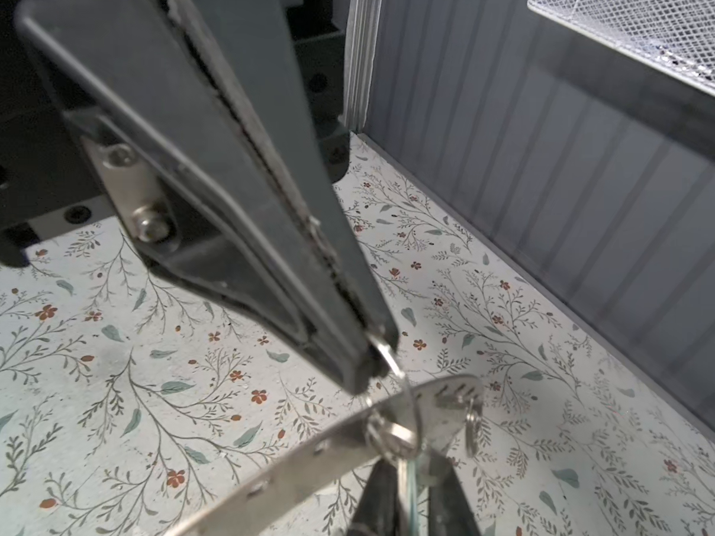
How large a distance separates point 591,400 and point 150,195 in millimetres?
551

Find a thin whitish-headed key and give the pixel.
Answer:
(413, 511)

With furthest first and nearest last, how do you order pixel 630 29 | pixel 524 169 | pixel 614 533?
pixel 524 169
pixel 614 533
pixel 630 29

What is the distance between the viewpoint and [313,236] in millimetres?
73

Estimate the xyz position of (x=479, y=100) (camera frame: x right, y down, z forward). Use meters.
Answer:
(0.210, -0.270, 0.650)

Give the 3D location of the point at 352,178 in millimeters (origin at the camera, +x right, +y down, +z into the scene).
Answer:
(-6, -161, 772)

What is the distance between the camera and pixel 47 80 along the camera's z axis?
8.0 cm

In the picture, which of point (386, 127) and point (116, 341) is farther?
point (386, 127)

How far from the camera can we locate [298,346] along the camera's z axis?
3.38 inches

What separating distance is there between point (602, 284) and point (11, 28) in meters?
0.66

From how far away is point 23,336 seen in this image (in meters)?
0.48

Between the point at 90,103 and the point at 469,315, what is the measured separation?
536 millimetres

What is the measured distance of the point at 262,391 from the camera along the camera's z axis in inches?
18.09

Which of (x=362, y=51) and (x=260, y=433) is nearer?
(x=260, y=433)

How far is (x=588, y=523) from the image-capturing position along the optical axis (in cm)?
38.8

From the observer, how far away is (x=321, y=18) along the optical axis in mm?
120

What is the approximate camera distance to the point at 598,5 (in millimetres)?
356

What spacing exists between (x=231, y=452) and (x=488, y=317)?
1.175ft
